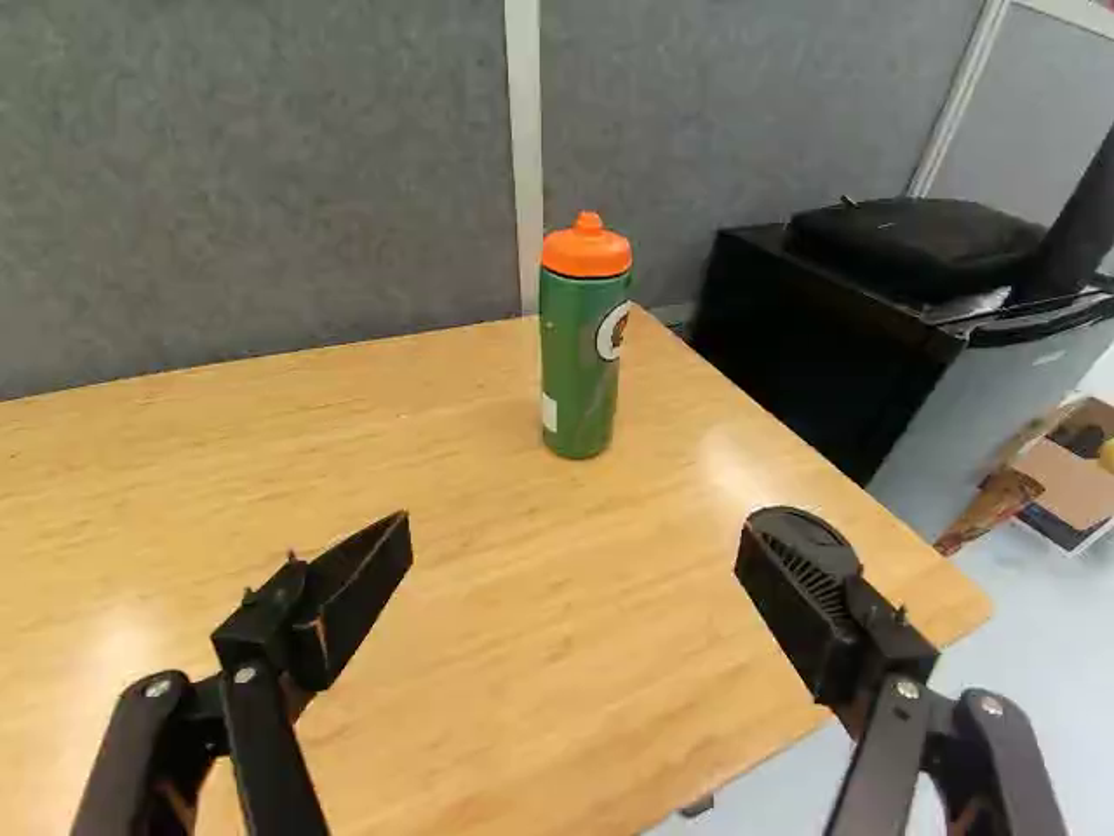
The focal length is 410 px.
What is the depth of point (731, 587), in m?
0.32
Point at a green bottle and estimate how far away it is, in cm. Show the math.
Position in the image: (583, 357)
Endpoints: (585, 211), (585, 458)
Size in the image = 458 − 211 = 247 px
Physical size ≈ 21.8 cm
Distance = focal length × physical size ÷ size in the image = 410 × 21.8 ÷ 247 = 36.2 cm
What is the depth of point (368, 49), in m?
0.44
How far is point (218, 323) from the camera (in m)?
0.54
